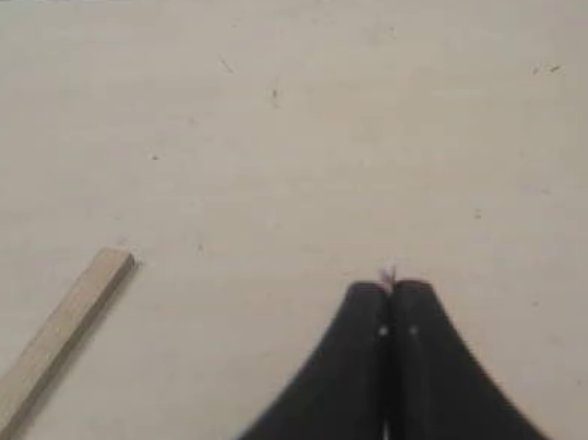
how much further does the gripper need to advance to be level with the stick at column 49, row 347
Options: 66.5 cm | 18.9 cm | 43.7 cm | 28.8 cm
18.9 cm
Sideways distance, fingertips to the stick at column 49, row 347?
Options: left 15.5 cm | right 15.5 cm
left 15.5 cm
